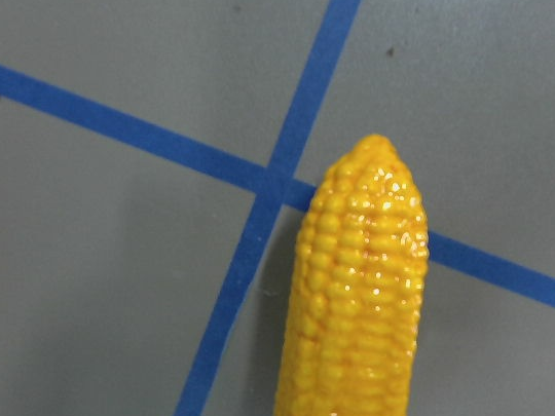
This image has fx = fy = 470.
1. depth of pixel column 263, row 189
approximately 17.9 cm
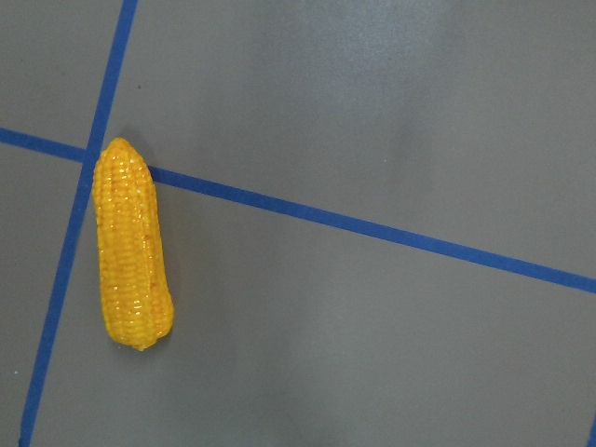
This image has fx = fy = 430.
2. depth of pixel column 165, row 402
approximately 30.9 cm
